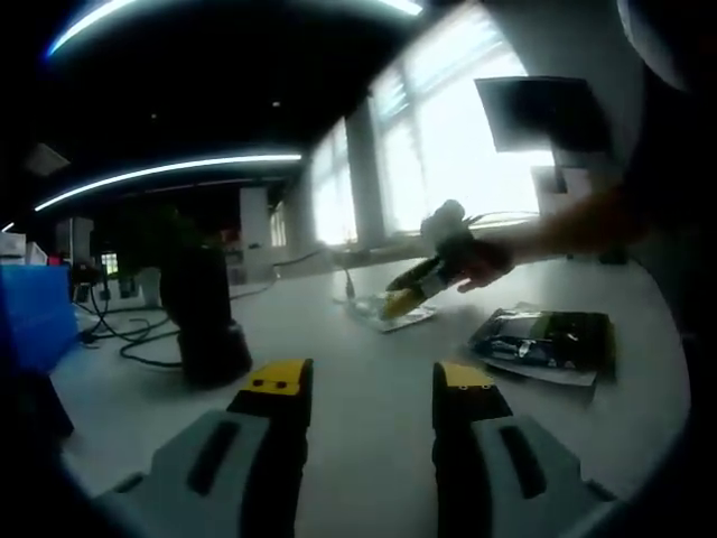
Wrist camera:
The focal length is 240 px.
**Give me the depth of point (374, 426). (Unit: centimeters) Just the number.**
15.8

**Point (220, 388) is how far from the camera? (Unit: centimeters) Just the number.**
21.7

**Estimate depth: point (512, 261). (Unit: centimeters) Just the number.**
33.2

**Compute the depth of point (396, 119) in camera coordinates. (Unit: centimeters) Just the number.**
208.4

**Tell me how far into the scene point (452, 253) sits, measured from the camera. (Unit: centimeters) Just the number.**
35.6

